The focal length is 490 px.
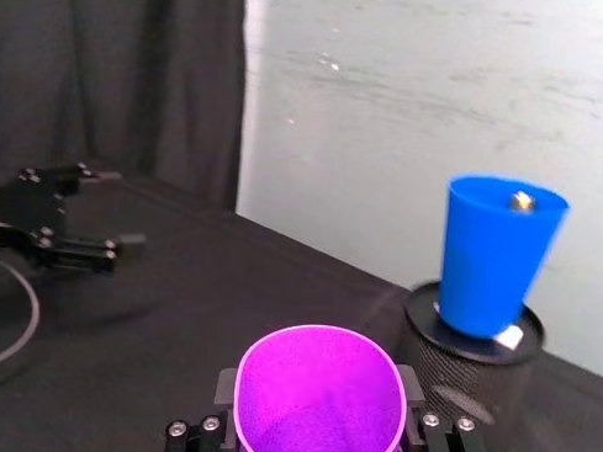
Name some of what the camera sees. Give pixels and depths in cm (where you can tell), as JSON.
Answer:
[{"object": "black wire-mesh pen holder", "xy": [477, 366]}, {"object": "purple cup", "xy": [318, 405], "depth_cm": 17.3}, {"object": "blue cup", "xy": [497, 255], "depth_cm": 25.7}]

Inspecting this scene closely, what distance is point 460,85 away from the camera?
2.402ft

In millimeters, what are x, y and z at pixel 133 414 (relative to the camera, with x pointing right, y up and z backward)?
(-115, -130, -327)

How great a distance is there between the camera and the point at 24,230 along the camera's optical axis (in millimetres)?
319

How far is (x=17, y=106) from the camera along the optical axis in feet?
2.378

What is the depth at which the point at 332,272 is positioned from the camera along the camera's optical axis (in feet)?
1.804

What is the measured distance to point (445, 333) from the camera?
0.947 ft

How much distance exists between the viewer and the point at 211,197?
39.46 inches

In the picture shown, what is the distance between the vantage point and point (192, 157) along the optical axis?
960mm

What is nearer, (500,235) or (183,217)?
(500,235)

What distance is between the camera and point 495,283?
0.265 metres

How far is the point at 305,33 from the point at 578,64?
447 millimetres

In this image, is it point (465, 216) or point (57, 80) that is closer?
point (465, 216)

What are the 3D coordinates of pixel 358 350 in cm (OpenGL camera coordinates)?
(1.9, -4.2, -16.3)

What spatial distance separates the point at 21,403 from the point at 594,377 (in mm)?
454

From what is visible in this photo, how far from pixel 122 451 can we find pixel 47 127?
2.077 feet

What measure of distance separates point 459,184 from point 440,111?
1.669 ft

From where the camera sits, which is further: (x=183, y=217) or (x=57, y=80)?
(x=57, y=80)
